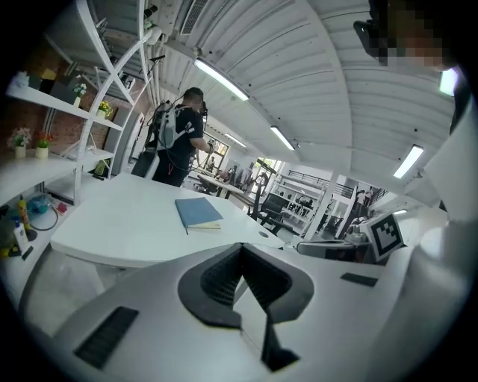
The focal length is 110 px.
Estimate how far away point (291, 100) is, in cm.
183.7
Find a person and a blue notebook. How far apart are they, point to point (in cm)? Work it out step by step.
Person: pixel (181, 139), depth ≈ 88.0 cm
Blue notebook: pixel (197, 213), depth ≈ 42.8 cm
Gap in the image plane ≈ 63.8 cm
Depth gap = 88.0 − 42.8 = 45.2 cm
Total distance = √(gap in the image plane² + depth gap²) = √(63.8² + 45.2²) = 78.2 cm
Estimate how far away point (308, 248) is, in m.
0.180
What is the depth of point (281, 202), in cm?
258.0
